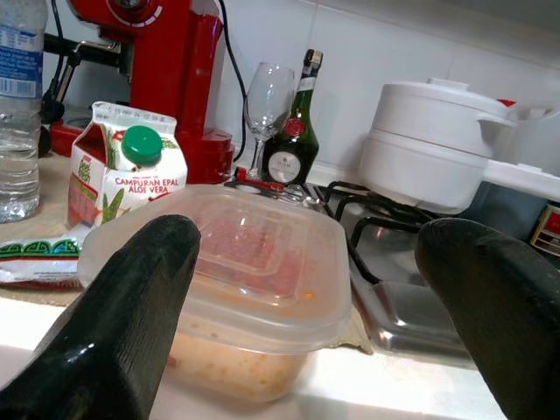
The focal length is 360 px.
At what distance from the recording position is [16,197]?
0.28m

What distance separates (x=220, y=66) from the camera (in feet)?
1.88

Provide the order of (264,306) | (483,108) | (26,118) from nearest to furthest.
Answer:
(264,306), (26,118), (483,108)

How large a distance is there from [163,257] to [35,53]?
260 millimetres

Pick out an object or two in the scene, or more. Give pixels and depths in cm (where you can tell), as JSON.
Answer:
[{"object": "small carton", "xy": [122, 174], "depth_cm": 25.1}, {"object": "clear food container", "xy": [245, 290]}, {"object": "red appliance", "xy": [162, 61], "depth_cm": 46.4}, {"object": "counter", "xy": [367, 389], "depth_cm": 20.0}]

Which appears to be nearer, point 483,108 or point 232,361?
point 232,361

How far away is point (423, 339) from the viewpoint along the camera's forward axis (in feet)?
0.80

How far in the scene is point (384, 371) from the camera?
0.22 meters

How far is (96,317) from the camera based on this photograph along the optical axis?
0.06 metres

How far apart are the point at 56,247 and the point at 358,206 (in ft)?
1.38

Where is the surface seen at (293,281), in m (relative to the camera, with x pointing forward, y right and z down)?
(0.189, 0.008, 0.041)

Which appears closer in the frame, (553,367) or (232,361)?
(553,367)

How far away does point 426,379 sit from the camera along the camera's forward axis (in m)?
0.22

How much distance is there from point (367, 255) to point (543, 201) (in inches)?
15.00

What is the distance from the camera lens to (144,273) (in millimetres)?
67

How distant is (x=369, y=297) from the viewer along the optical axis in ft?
0.93

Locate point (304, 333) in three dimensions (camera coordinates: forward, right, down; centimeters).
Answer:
(14.1, 1.1, 5.2)

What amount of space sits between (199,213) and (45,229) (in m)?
0.13
